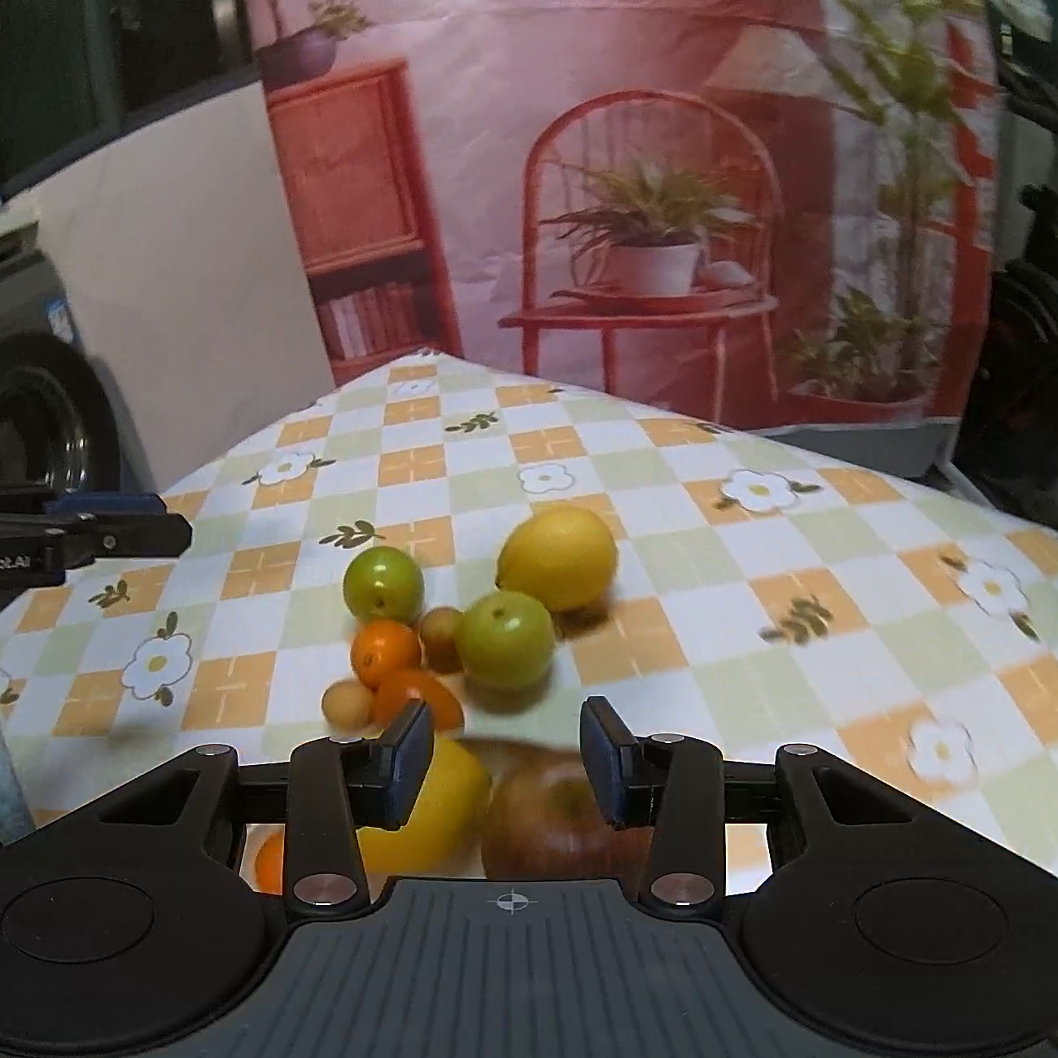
- Suppose a lens blur is added that grows stronger with distance from the camera. Which of the lemon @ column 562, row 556 or the yellow fruit @ column 449, row 810 would be less blurred?
A) the lemon
B) the yellow fruit
- B)
- Measuring horizontal pixel position from the image's left edge, is the lemon farther from that edge than the green apple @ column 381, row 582?
A) no
B) yes
- B)
- Flicking between left and right images of a stereo camera here, which would appear to jump less: the yellow fruit @ column 449, row 810 or the green apple?
A) the green apple
B) the yellow fruit
- A)
- Consider two statements: the orange @ column 386, row 648 is to the right of the lemon, and the orange @ column 386, row 648 is to the left of the lemon. Which statement fails, the second claim or the first claim?
A) the first claim
B) the second claim
- A)
